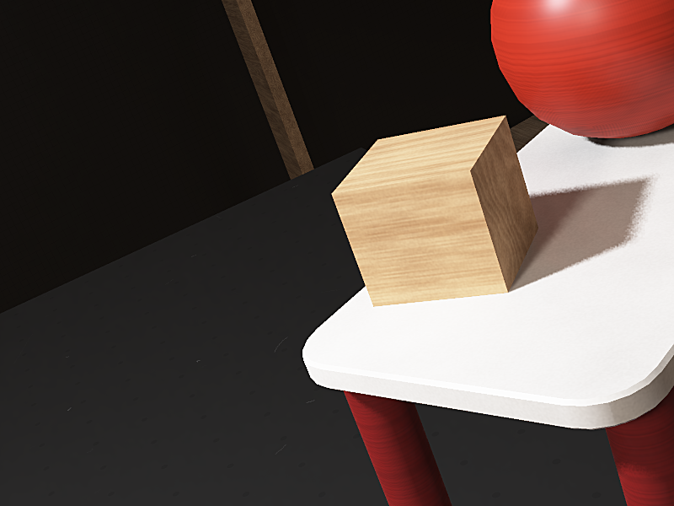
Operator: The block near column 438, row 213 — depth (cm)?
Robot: 27.3
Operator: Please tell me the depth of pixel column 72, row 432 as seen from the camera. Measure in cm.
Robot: 82.2
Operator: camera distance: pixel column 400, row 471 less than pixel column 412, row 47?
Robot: Yes.
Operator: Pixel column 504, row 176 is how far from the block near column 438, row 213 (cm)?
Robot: 2.5
